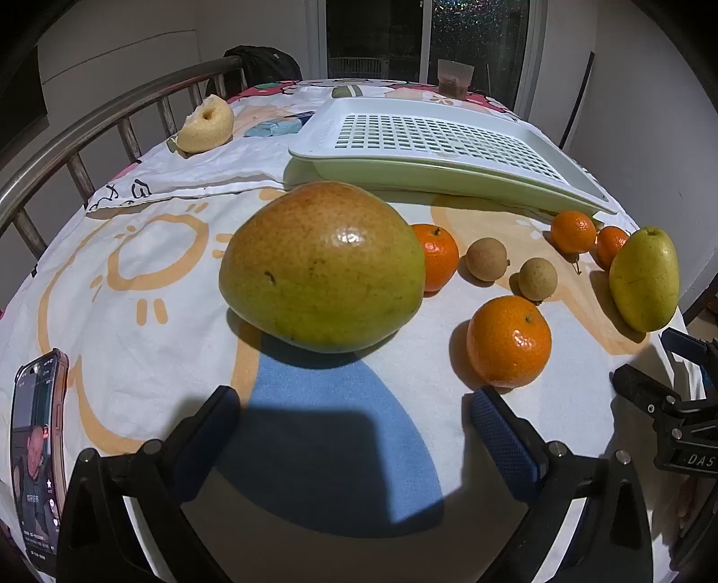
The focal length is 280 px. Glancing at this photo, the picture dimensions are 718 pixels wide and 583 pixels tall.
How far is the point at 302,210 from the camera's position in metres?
0.083

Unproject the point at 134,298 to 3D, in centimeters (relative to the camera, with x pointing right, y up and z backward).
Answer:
(-13.5, 0.6, -13.1)

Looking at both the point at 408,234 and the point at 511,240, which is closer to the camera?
the point at 408,234

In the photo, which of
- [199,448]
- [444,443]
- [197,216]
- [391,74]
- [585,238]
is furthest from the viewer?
[391,74]

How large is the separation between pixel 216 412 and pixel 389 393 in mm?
70

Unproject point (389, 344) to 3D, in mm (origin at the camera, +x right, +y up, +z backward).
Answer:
(16, -16, -126)

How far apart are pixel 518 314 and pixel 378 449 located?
0.256 feet

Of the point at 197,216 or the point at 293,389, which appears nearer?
the point at 293,389

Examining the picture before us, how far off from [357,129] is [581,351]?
0.305 m

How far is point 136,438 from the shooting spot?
0.281 feet

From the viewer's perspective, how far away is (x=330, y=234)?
81 mm

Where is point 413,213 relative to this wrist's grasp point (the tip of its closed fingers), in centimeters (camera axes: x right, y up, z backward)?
(4.3, 10.4, -5.9)

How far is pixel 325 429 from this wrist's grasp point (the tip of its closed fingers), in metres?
0.033

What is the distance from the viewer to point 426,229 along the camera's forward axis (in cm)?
13.1

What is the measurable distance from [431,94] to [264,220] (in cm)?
55.2

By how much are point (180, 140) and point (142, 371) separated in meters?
0.305

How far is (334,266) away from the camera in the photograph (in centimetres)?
8.1

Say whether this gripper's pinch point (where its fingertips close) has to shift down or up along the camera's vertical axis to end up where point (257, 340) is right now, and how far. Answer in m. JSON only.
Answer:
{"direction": "up", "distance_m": 0.020}

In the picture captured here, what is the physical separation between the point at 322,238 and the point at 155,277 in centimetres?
13.4

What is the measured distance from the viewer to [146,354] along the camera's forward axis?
0.114m

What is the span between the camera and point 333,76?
158.0 cm

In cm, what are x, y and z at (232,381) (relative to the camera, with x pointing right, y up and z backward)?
(-5.6, -3.3, -11.4)

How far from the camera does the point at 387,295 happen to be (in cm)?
8.9

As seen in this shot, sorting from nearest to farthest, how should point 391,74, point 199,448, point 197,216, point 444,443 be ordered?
point 199,448 < point 444,443 < point 197,216 < point 391,74

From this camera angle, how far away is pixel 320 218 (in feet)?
0.268

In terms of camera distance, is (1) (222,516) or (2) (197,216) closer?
(1) (222,516)

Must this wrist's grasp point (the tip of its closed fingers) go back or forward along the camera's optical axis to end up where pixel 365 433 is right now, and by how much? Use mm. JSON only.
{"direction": "back", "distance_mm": 29}
